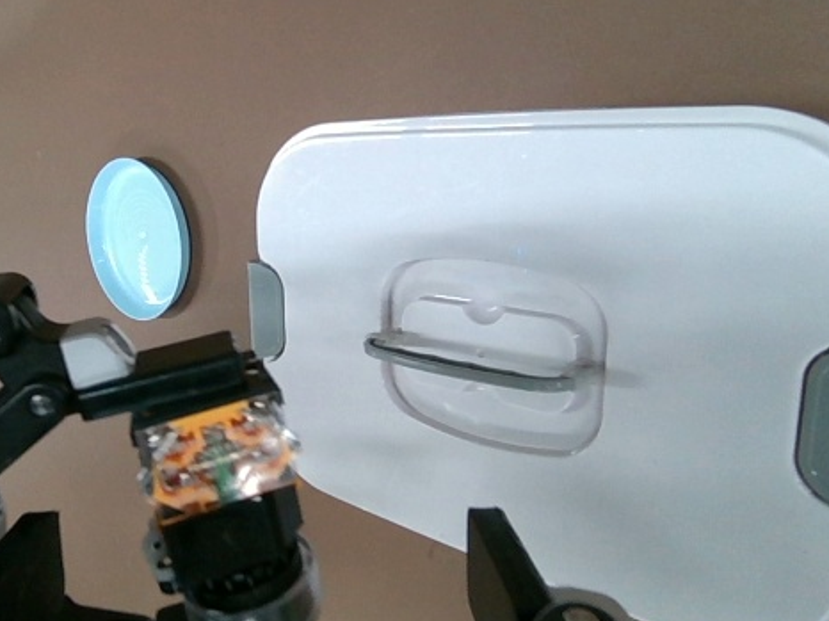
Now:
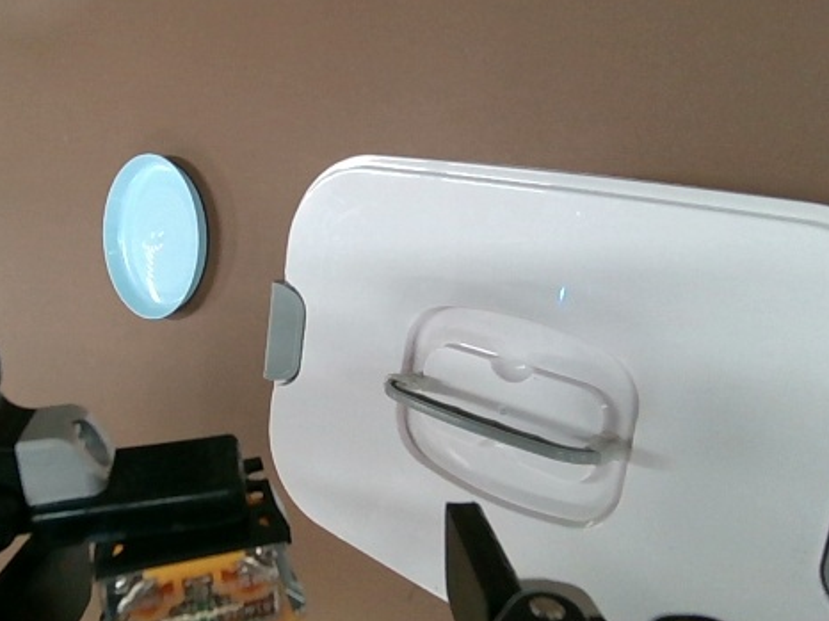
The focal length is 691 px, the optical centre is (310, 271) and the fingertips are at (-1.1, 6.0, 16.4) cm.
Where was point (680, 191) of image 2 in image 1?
[621, 113]
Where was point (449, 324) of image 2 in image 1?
[419, 278]
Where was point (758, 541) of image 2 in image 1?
[734, 442]
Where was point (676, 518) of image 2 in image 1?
[655, 433]
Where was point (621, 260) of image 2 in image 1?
[571, 190]
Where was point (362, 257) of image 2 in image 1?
[327, 224]
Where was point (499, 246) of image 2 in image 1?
[454, 194]
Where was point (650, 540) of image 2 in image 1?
[633, 458]
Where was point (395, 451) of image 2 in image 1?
[386, 408]
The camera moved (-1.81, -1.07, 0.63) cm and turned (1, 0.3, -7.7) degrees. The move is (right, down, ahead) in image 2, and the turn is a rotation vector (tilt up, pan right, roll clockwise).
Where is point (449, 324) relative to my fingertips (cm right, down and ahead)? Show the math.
Same point in image 1: (419, 278)
Lens distortion: small
Without the rotation = (419, 278) rotated by (-1, -0.3, 7.7) degrees = (413, 304)
Parallax in x = 413 - 449 = -36 px
Pixels from centre = 413 - 310 = 103 px
Depth = (focal length * move right - pixels from centre * move ahead) / parallax = (691 * (-1.81) - 103 * 0.63) / (-36) = (-1250.71 - 64.89) / (-36) = -1315.6 / (-36) = 36.5 cm
Right of the camera = (x - centre x) * depth / focal length = (449 - 310) * 36.5 / 691 = 7.3 cm
Down from the camera = (y - centre y) * depth / focal length = (324 - 271) * 36.5 / 691 = 2.8 cm
Offset = (right, down, depth) - fingertips = (7.3, 2.8, 36.5) - (-1.1, 6.0, 16.4) = (8.4, -3.2, 20.1) cm
Between the fingers? no
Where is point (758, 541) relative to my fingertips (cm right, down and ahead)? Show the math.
Same point in image 1: (734, 442)
Lens distortion: small
Without the rotation = (734, 442) rotated by (-1, -0.3, 7.7) degrees = (704, 510)
Parallax in x = 704 - 758 = -54 px
Pixels from centre = 704 - 310 = 394 px
Depth = (focal length * move right - pixels from centre * move ahead) / parallax = (691 * (-1.81) - 394 * 0.63) / (-54) = (-1250.71 - 248.22) / (-54) = -1498.93 / (-54) = 27.8 cm
Right of the camera: about 18.3 cm
Down from the camera: about 11.0 cm
Offset = (right, down, depth) - fingertips = (18.3, 11.0, 27.8) - (-1.1, 6.0, 16.4) = (19.4, 5.0, 11.4) cm
Between the fingers? no
